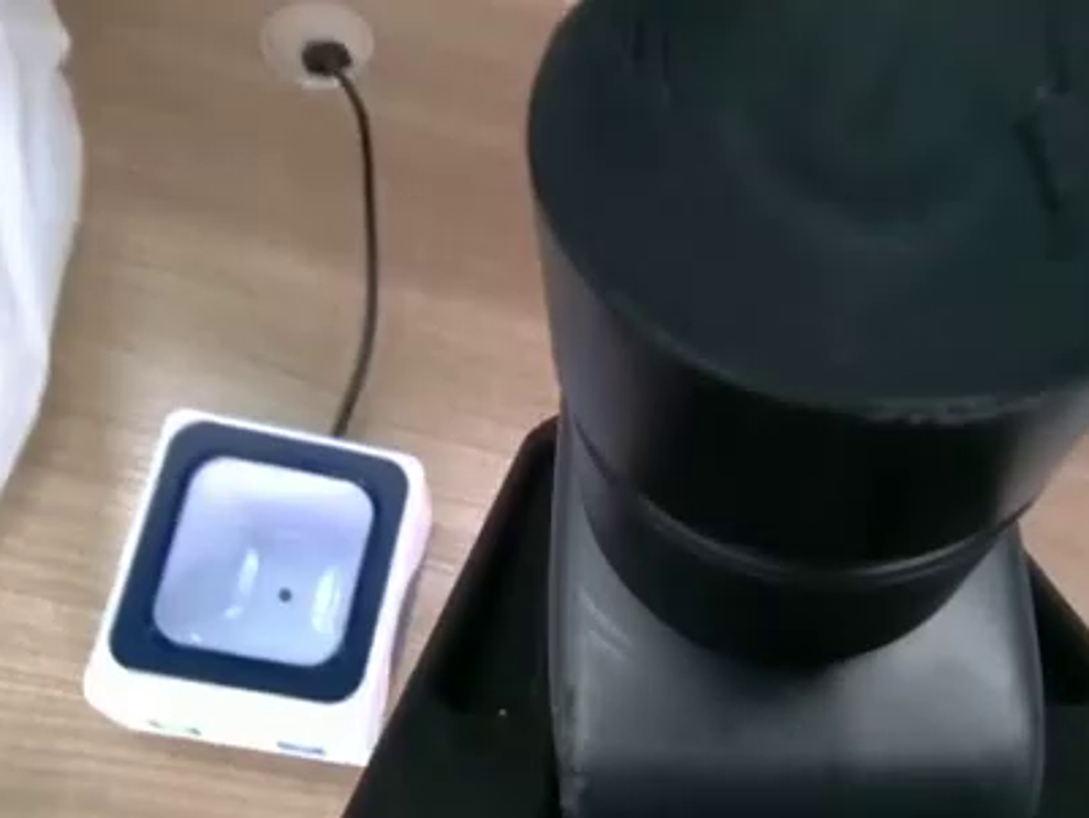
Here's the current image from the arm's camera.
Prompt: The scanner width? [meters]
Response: 0.100

